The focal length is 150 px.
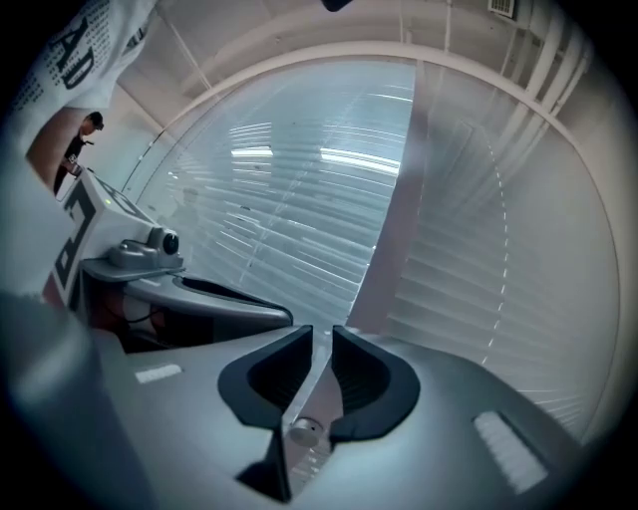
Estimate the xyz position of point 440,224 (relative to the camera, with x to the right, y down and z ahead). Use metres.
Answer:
(0.175, -0.040, 0.185)

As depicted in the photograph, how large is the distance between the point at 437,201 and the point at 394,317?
0.185 metres

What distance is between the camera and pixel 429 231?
0.611ft

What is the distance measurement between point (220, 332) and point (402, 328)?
0.624ft

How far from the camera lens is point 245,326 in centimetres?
7.8

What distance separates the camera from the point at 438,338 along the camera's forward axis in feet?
0.488

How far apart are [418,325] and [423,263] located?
0.080 meters

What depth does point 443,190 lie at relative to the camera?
19.6cm

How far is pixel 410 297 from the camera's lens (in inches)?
6.69

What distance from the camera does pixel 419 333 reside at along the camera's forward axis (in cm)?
15.6

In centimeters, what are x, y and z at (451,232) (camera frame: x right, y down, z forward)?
(19.1, -2.8, 17.9)

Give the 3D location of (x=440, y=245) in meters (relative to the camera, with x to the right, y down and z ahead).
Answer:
(0.167, -0.009, 0.178)

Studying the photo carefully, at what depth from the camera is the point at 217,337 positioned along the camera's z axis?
72mm

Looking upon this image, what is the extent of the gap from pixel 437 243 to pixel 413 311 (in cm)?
9.9

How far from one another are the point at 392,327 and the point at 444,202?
20.2cm

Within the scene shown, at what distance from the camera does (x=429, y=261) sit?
0.177 meters

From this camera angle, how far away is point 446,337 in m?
0.146
